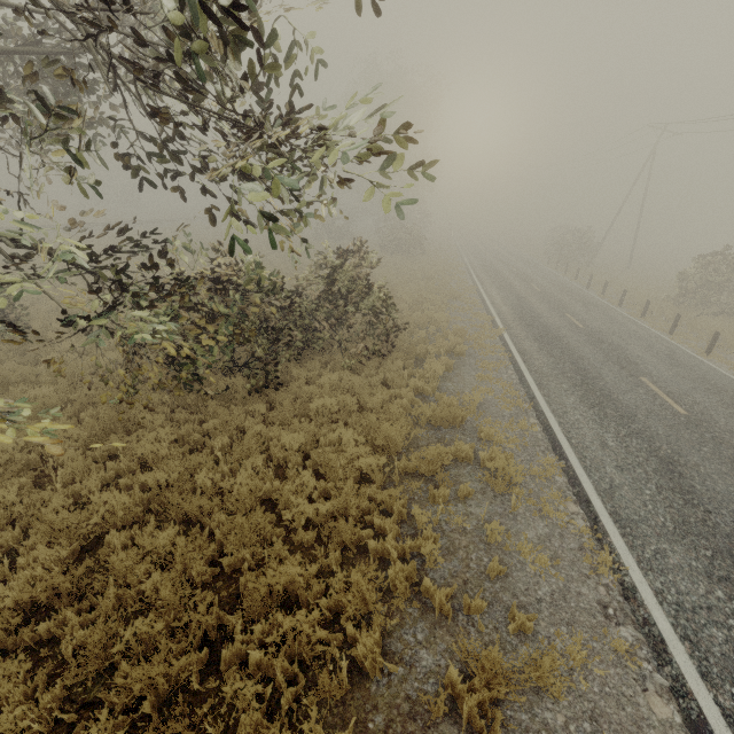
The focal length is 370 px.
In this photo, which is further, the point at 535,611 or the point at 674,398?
the point at 674,398

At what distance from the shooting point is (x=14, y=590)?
15.3ft

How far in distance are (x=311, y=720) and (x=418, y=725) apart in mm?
1147

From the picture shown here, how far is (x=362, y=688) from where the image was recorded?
414 cm

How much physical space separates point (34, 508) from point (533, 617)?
781 centimetres

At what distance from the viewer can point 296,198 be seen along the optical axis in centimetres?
462

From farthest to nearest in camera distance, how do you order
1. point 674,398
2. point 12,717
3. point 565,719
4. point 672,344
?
1. point 672,344
2. point 674,398
3. point 565,719
4. point 12,717

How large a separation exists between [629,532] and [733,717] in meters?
2.43

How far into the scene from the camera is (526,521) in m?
6.40

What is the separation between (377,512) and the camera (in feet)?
20.7

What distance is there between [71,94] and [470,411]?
1113 centimetres

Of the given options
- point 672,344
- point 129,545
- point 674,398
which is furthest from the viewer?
point 672,344

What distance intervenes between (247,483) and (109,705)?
10.5ft

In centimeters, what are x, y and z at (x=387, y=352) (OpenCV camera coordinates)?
(68, -49, 1249)

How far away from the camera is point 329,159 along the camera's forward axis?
284 cm

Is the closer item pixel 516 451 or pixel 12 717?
pixel 12 717

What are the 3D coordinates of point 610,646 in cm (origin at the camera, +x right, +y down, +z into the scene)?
(307, 352, 463)

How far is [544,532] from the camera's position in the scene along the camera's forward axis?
6195 millimetres

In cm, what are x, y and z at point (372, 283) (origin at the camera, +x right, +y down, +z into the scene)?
(16, -263, 1159)

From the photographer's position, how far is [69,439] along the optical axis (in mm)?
7836

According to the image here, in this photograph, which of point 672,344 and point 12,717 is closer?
point 12,717
